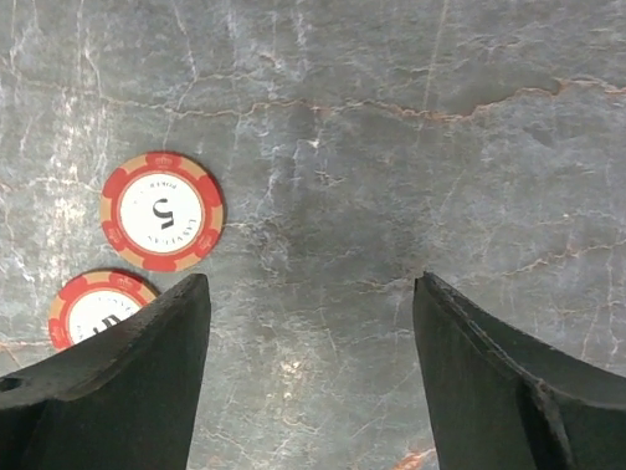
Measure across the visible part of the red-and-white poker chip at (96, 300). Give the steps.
Physical span ≈ 3.6 cm
Edge pixels: (48, 325), (139, 278)
Span in pixels = √((139 − 48)² + (325 − 278)²) = 102 px
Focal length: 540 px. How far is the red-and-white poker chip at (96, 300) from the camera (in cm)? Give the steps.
Distance = focal length × physical span ÷ span in pixels = 540 × 3.6 ÷ 102 = 19.1 cm
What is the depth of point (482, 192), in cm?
18.4
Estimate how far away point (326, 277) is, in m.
0.187
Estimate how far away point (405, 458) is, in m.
0.205
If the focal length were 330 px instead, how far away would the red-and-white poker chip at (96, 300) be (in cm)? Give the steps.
Distance = focal length × physical span ÷ span in pixels = 330 × 3.6 ÷ 102 = 11.6 cm
